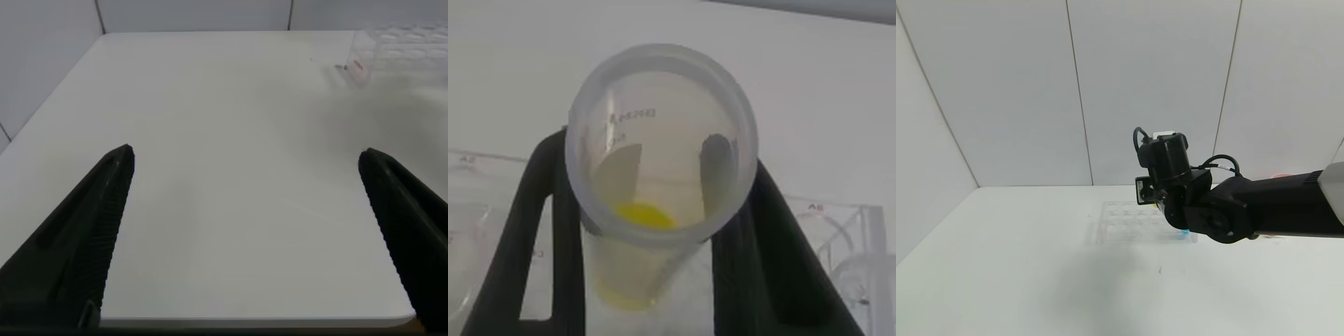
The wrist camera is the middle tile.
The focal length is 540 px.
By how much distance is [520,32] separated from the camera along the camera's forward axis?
344 mm

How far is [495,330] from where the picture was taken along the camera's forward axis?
7.8 cm

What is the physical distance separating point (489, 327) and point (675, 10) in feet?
1.063

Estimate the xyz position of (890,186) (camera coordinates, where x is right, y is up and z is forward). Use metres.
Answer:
(0.124, -0.011, 0.331)

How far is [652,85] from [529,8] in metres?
0.278

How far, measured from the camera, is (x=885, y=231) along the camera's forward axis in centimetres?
31.4

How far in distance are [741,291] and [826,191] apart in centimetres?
24.6

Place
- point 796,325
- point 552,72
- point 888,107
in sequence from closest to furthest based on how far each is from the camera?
point 796,325, point 552,72, point 888,107

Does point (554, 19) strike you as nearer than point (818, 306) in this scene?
No

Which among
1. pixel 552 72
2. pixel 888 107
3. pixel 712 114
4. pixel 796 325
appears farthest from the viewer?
pixel 888 107

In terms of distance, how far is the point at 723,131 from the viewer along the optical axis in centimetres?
10.6

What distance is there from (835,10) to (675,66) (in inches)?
12.50

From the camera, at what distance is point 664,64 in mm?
102

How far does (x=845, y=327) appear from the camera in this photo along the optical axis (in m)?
0.083

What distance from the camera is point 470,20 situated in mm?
342

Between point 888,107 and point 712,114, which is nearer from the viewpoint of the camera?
point 712,114

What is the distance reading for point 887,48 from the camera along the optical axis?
38.2cm

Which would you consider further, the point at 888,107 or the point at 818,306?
the point at 888,107

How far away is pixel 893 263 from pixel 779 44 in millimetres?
155

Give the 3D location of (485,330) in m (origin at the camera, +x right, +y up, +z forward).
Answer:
(-0.028, -0.024, 0.077)

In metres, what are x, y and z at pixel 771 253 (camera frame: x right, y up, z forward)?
(0.016, -0.014, 0.094)

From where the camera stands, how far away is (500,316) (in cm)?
8.0

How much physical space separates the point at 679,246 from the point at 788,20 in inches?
12.44
